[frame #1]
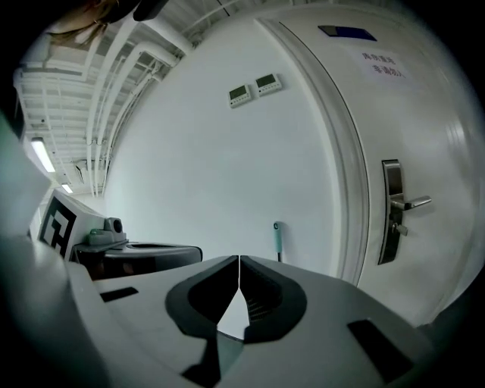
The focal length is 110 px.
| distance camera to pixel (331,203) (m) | 0.286 |
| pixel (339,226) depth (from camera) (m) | 0.259 |
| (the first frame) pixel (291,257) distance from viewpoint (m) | 0.348 |
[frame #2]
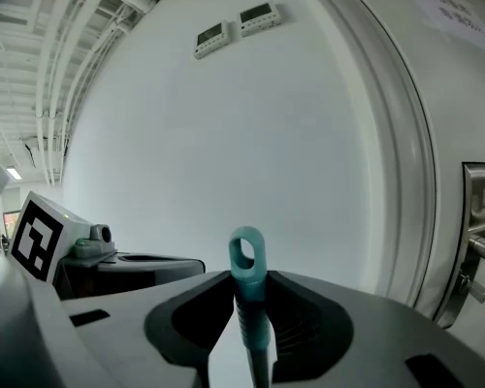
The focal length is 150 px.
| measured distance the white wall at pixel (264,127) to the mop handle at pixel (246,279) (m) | 0.206 |
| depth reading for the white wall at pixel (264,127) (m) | 0.215 |
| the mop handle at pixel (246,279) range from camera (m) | 0.092 |
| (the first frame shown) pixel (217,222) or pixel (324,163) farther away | pixel (217,222) |
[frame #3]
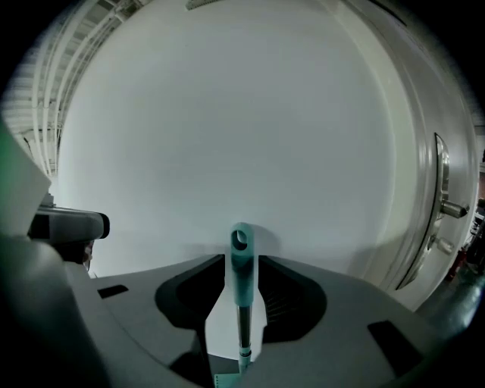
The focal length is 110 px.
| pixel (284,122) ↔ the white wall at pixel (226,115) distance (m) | 0.053 |
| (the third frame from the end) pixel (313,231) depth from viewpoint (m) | 0.314 |
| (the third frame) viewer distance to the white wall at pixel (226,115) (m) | 0.093 |
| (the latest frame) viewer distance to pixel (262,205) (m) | 0.104 |
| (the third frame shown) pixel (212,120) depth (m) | 0.096 |
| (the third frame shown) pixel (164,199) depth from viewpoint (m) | 0.123 |
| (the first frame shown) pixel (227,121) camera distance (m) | 0.399 |
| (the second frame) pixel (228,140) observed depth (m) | 0.245 |
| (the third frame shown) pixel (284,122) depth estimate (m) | 0.086 |
